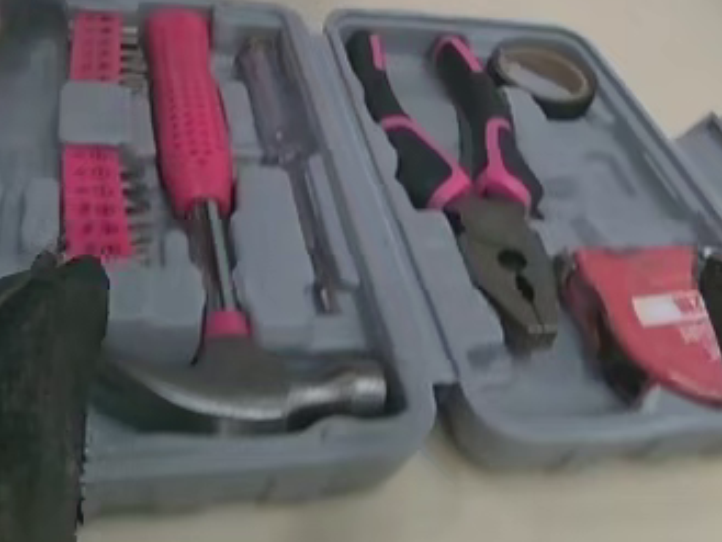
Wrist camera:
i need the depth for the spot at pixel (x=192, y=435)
Approximately 203 mm
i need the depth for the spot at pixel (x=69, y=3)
Approximately 300 mm
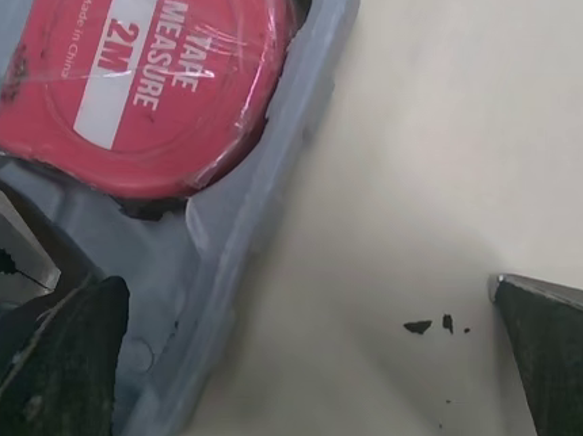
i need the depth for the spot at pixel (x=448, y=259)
Approximately 111 mm
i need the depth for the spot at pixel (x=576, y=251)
Approximately 106 mm
